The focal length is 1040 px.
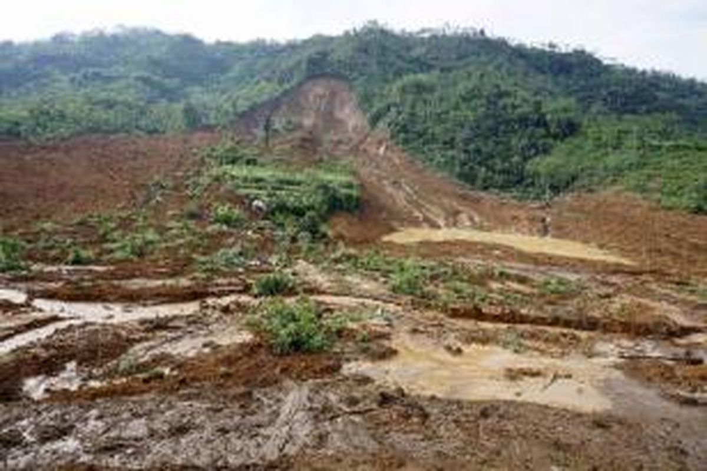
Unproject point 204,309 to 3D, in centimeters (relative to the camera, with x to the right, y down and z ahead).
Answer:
(-371, 184, 2588)

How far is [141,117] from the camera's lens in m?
78.1

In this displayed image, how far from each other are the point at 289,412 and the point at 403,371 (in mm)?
3834

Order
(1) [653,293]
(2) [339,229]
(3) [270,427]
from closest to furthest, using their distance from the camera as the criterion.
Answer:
(3) [270,427]
(1) [653,293]
(2) [339,229]

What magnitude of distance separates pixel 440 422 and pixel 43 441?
21.6 ft

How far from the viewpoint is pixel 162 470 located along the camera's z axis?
15.3 metres

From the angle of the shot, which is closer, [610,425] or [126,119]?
[610,425]

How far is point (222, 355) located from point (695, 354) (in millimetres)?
11451

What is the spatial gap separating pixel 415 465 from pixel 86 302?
42.7 ft

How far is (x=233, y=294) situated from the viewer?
90.7 ft

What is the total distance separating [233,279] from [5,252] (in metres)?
6.87

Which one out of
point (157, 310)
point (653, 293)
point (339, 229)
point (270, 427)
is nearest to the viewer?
point (270, 427)

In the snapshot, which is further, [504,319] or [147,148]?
[147,148]

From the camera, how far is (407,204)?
157ft

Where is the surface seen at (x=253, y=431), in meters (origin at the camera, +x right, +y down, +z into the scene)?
(-1.64, 3.22, 17.00)

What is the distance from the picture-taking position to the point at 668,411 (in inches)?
776

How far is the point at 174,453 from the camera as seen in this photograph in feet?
52.6

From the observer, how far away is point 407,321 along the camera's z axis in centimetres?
2522

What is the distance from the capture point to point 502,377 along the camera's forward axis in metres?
21.2

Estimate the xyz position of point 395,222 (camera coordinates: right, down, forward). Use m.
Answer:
(1.76, -0.54, 44.06)

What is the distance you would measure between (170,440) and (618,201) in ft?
125

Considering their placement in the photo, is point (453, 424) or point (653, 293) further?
point (653, 293)

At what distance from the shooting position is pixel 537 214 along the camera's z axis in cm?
4778
